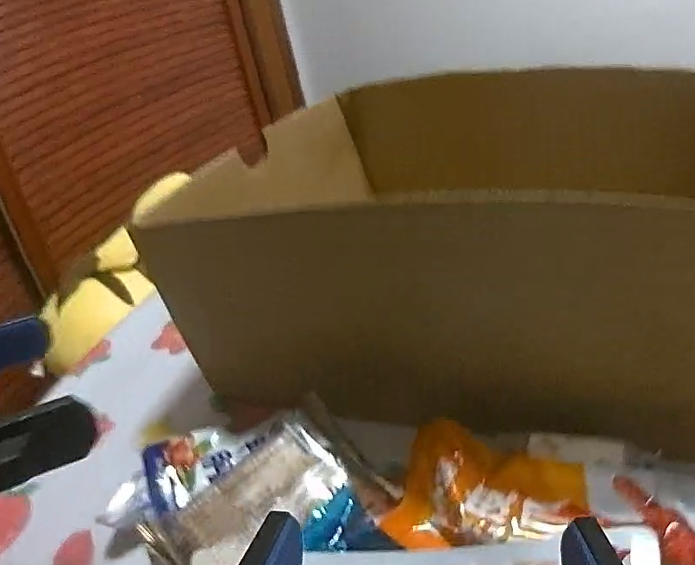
i need the depth for the point at (608, 204) -> Approx. 14.1 cm
Work out how far the point at (591, 279) is from the camera's viewpoint. -> Approx. 15.8 cm
Let me know the depth of the point at (327, 48). -> Approx. 215.1 cm
So which is further, the point at (252, 223) or the point at (513, 239)? -> The point at (252, 223)
